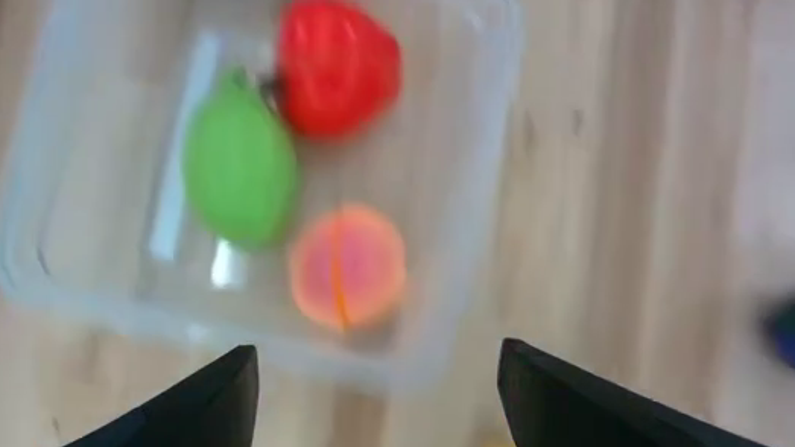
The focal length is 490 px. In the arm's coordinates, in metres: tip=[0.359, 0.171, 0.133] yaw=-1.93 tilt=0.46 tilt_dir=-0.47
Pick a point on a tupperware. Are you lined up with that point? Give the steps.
Tupperware: at (38, 250)
Spot straight below the gripper: (336, 346)
Gap right in the image ≈ -0.145 m
Gap up in the image ≈ 0.047 m
Image right, in the arm's axes = (cos(yaw), sin(yaw)) = (cos(-1.93), sin(-1.93)) = (-0.352, -0.936)
Image up, in the arm's axes = (-sin(yaw), cos(yaw)) = (0.936, -0.352)
Move = gap right * image right + gap up * image up = -0.145 * (-0.352, -0.936) + 0.047 * (0.936, -0.352) = (0.095, 0.119) m
Goal = tip + move = (0.359, 0.171) + (0.095, 0.119) = (0.454, 0.290) m
Length of the move = sqrt(0.095^2 + 0.119^2) = 0.152 m
Lined up (within 0.02 m)? 0.152 >= 0.02, so no
